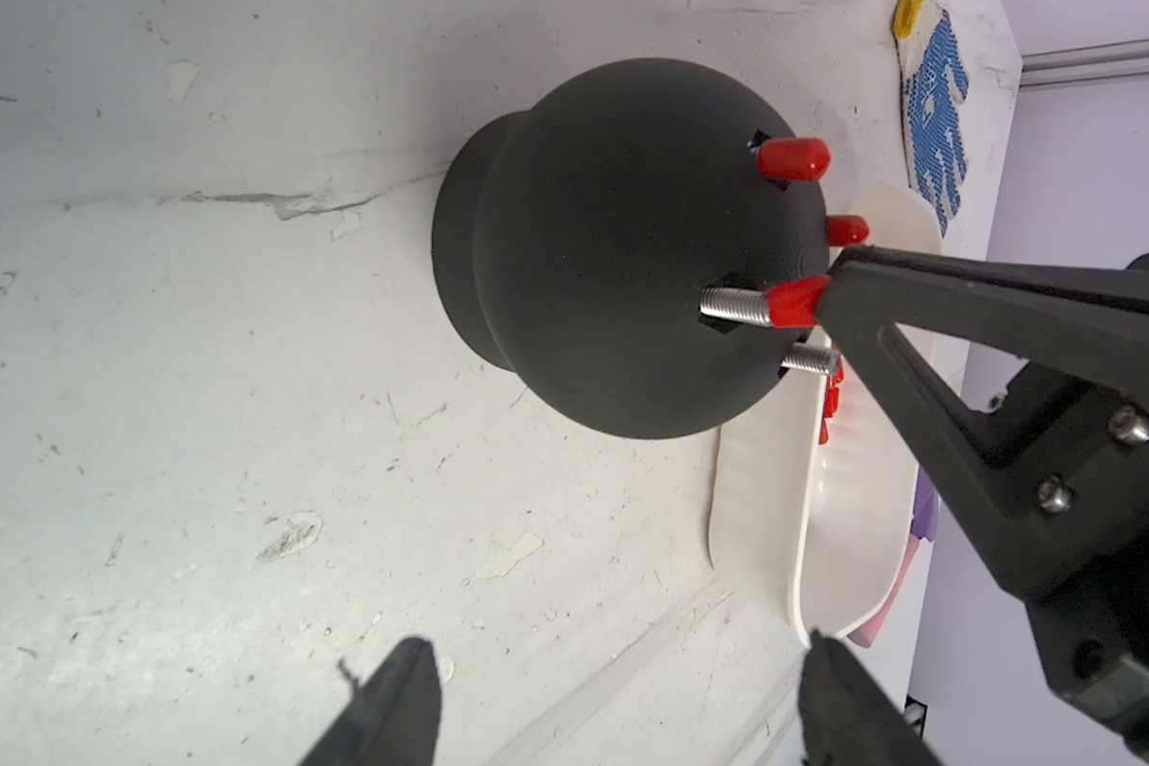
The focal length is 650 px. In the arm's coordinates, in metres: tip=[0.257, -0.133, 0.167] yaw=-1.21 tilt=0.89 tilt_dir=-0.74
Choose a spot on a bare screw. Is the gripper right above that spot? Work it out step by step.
Bare screw: at (1128, 427)
Where the gripper would land: (264, 450)
Gap right in the image ≈ 0.095 m
Gap up in the image ≈ 0.024 m
Image right, in the arm's axes = (cos(yaw), sin(yaw)) = (cos(-1.21), sin(-1.21)) = (0.353, -0.936)
Image up, in the arm's axes = (-sin(yaw), cos(yaw)) = (0.936, 0.353)
Move = gap right * image right + gap up * image up = 0.095 * (0.353, -0.936) + 0.024 * (0.936, 0.353) = (0.056, -0.080) m
New position = tip + move = (0.257, -0.133) + (0.056, -0.080) = (0.313, -0.213) m
Distance to move = sqrt(0.056^2 + (-0.080)^2) = 0.098 m
Lined up (within 0.02 m)? 0.098 >= 0.02, so no
